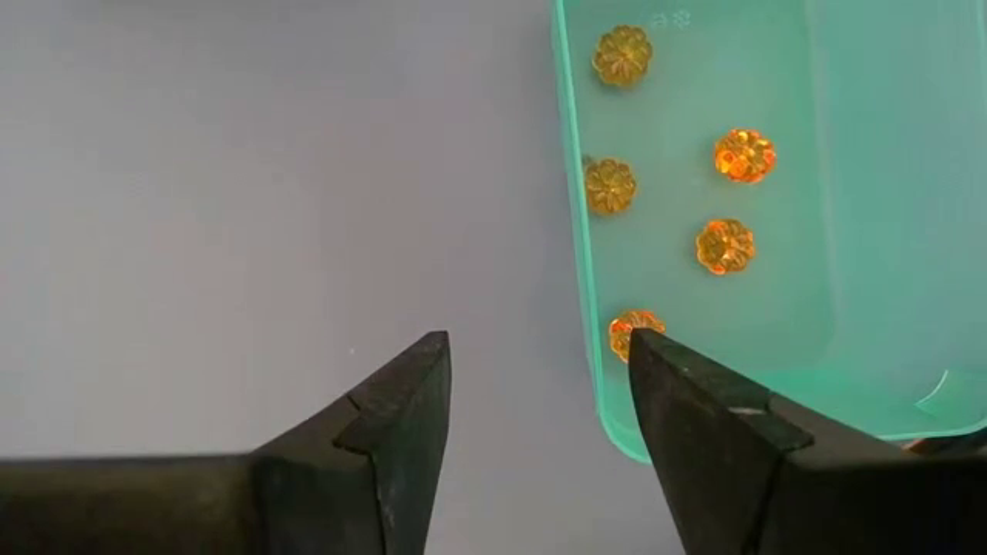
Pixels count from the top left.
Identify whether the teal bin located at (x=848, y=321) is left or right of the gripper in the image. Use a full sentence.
In the photo, the teal bin is found to the right of the gripper.
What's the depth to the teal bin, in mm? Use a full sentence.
Seen from the camera, the teal bin lies at a depth of 205 millimeters.
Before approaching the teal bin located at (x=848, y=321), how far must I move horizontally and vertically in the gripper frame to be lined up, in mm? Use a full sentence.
Aligning the claw with the teal bin located at (x=848, y=321) in gripper coordinates takes 137 millimeters to the right and 34 millimeters down.
